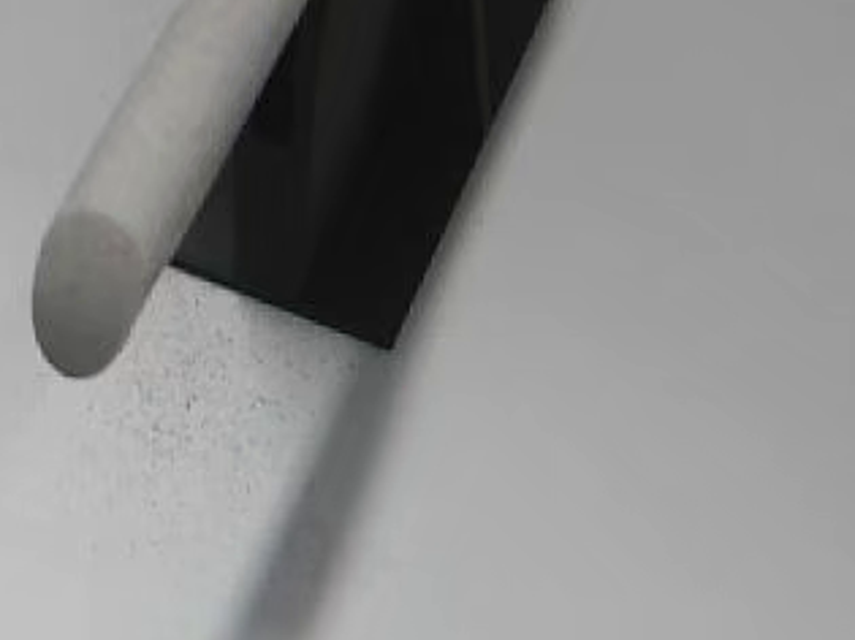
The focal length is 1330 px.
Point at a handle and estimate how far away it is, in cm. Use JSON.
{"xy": [126, 218], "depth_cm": 21.4}
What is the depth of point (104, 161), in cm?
21.8
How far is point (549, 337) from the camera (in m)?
0.38
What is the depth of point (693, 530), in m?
0.36
